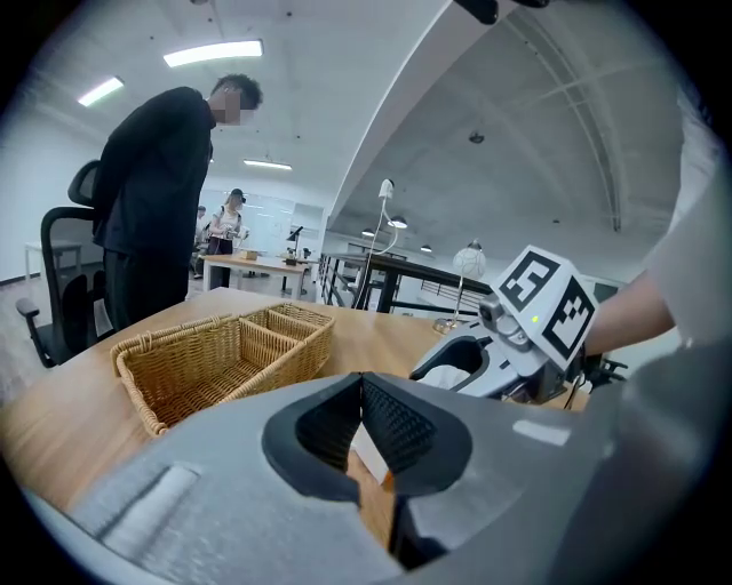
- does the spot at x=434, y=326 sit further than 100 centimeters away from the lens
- No.
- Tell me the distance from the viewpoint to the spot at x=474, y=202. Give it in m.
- Roughly 4.208 meters.
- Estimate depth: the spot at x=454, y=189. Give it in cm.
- It's about 386.9 centimeters away.
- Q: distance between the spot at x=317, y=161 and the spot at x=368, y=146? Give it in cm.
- Estimated: 365.2 centimeters.
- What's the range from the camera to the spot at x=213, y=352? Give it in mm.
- Maybe 192 millimeters.
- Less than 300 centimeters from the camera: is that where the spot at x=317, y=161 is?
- No.
